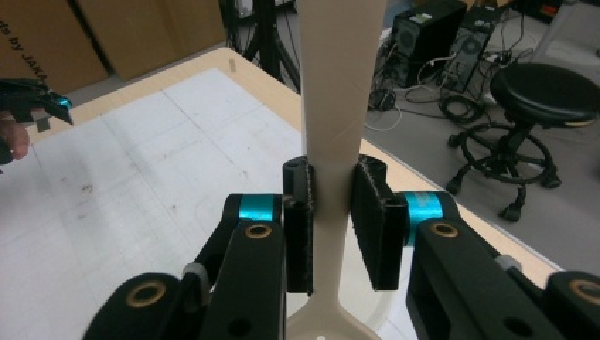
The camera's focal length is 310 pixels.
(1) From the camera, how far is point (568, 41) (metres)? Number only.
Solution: 1.85
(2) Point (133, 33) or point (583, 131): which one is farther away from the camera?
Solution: point (133, 33)
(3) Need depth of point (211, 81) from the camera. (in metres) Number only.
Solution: 0.67
